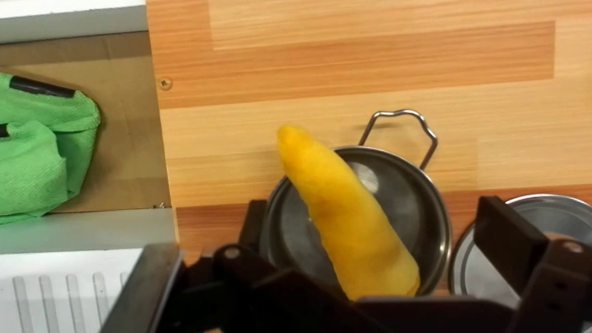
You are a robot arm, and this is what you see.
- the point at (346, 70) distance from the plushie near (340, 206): 3.4 in.
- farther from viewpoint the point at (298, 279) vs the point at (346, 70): The point at (346, 70).
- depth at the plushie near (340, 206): 7.1 in.
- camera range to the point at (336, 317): 3.0 in.
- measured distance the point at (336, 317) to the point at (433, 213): 5.7 in.
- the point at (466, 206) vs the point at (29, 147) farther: The point at (29, 147).
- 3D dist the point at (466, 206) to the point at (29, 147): 13.0 in.
